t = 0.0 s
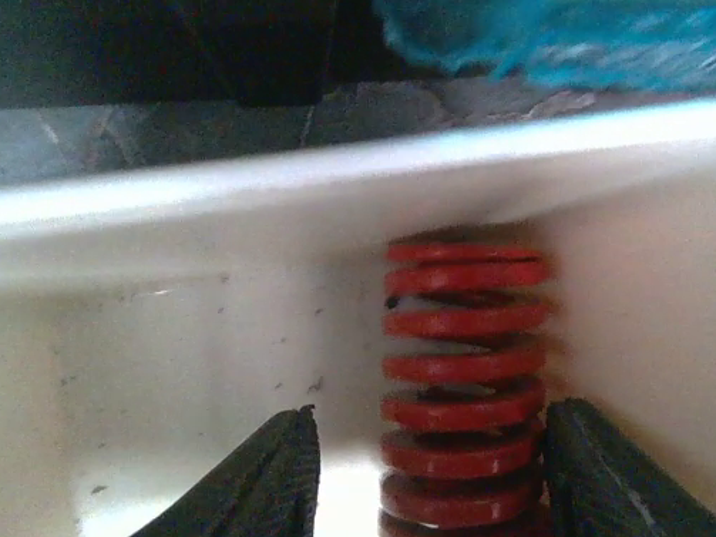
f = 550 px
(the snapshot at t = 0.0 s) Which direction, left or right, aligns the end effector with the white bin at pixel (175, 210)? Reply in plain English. Measured against the claw, the white bin at pixel (175, 210) lies left.
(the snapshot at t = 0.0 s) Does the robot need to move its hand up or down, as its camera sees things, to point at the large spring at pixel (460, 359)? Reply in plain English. For the jaws to point directly at the large spring at pixel (460, 359), the camera frame direction is up.
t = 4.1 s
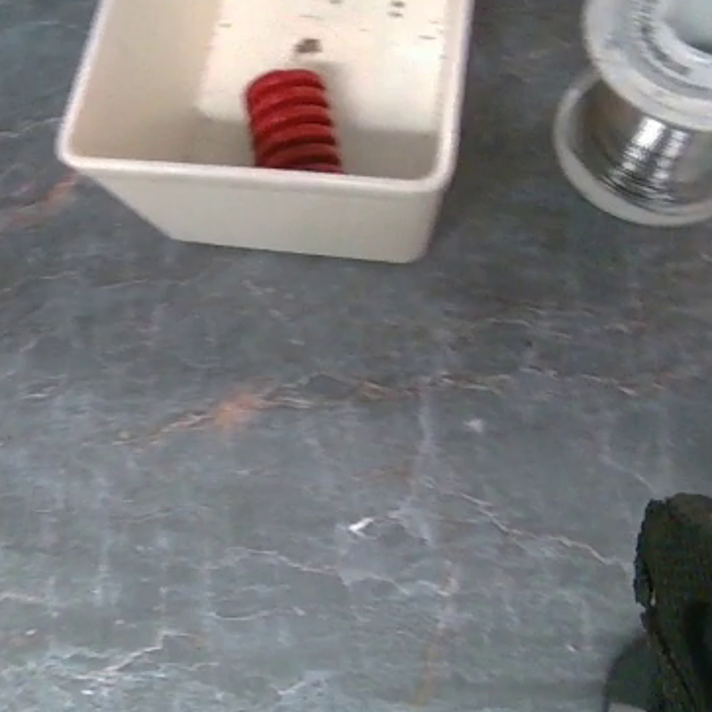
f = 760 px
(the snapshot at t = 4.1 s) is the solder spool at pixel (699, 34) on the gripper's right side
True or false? True.
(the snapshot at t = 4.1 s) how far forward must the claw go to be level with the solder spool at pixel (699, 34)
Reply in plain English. Looking down the gripper's axis, the fingertips are behind the solder spool at pixel (699, 34) by 13.8 centimeters.
